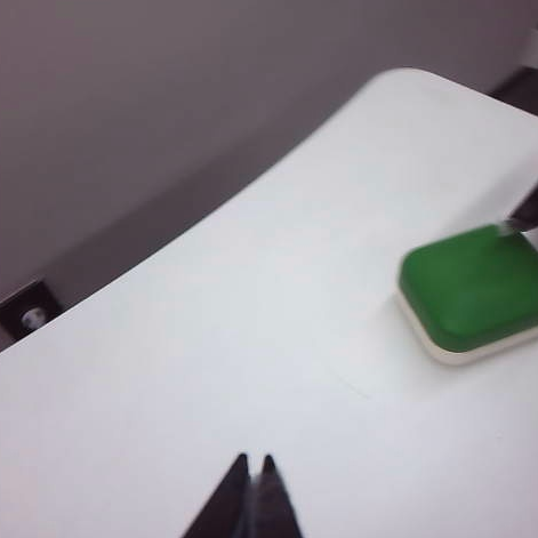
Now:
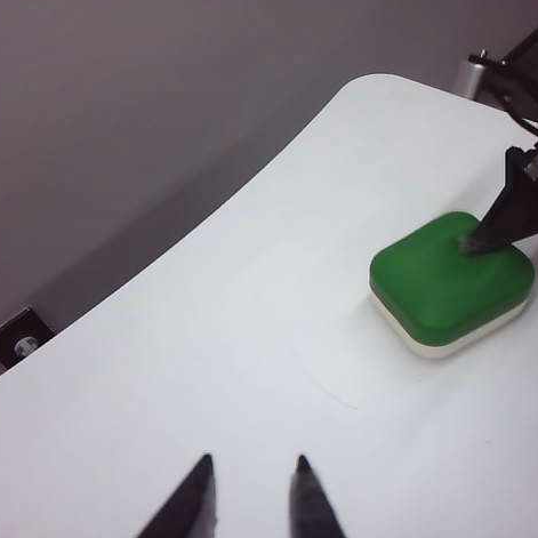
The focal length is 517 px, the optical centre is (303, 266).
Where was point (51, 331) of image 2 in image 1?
[59, 307]
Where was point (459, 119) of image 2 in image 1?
[491, 123]
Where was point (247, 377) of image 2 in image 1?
[267, 369]
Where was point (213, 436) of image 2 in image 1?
[231, 426]
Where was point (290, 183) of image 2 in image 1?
[317, 176]
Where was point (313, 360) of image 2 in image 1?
[334, 357]
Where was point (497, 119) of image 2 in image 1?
[527, 121]
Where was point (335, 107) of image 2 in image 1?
[365, 102]
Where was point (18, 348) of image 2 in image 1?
[26, 320]
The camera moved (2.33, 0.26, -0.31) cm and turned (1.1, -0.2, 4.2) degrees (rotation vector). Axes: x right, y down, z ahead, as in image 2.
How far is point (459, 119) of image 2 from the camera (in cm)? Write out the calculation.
Match in image 1: (491, 123)
Lens distortion: small
Without the rotation = (491, 123) rotated by (-1.1, 0.2, -4.2) degrees = (481, 120)
Parallax in x = 481 - 459 = 22 px
Pixels from centre = 481 - 303 = 178 px
Depth = (focal length × move right - pixels from centre × move ahead) / parallax = (517 × 2.33 - 178 × (-0.31)) / 22 = (1204.61 - (-55.18)) / 22 = 1259.79 / 22 = 57.3 cm
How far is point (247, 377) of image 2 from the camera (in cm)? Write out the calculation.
Match in image 1: (267, 369)
Lens distortion: small
Without the rotation = (267, 369) rotated by (-1.1, 0.2, -4.2) degrees = (277, 382)
Parallax in x = 277 - 247 = 30 px
Pixels from centre = 277 - 303 = -26 px
Depth = (focal length × move right - pixels from centre × move ahead) / parallax = (517 × 2.33 - (-26) × (-0.31)) / 30 = (1204.61 - 8.06) / 30 = 1196.55 / 30 = 39.9 cm
